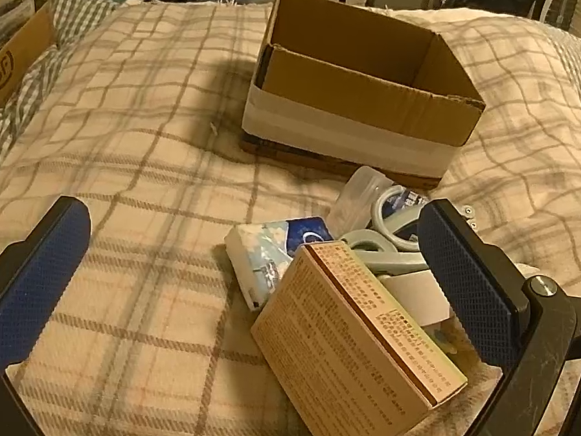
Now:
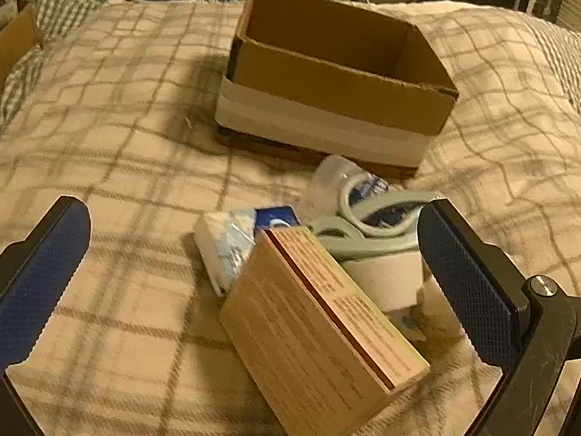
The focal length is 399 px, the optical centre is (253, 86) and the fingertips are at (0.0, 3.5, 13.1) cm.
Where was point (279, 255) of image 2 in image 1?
[320, 271]
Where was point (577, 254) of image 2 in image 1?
out of view
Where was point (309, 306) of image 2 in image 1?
[351, 323]
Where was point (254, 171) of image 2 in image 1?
[281, 180]
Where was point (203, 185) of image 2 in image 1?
[231, 195]
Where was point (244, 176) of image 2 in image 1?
[271, 185]
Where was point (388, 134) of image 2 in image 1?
[415, 145]
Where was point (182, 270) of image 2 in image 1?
[214, 284]
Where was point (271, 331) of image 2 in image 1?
[308, 346]
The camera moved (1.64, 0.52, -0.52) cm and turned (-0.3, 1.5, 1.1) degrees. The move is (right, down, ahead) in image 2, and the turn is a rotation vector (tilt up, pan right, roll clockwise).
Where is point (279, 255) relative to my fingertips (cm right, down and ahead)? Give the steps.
Same point in image 1: (320, 271)
Lens distortion: too large to triangulate
Estimated depth ≈ 17.6 cm
Right of the camera ≈ 1.2 cm
Down from the camera ≈ 7.9 cm
Offset = (right, down, depth) - fingertips = (1.2, 7.9, 17.6) - (0.0, 3.5, 13.1) = (1.2, 4.4, 4.5) cm
Would closing now pinch that exact spot? no
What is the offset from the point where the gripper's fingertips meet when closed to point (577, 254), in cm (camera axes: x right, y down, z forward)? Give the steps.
Same point in image 1: out of view, so can't triangulate
Estimated depth ≈ 20.1 cm
Right of the camera ≈ 23.9 cm
Down from the camera ≈ 12.3 cm
Offset = (right, down, depth) - fingertips = (23.9, 12.3, 20.1) - (0.0, 3.5, 13.1) = (23.9, 8.8, 7.0) cm
Would closing now pinch that exact spot? no
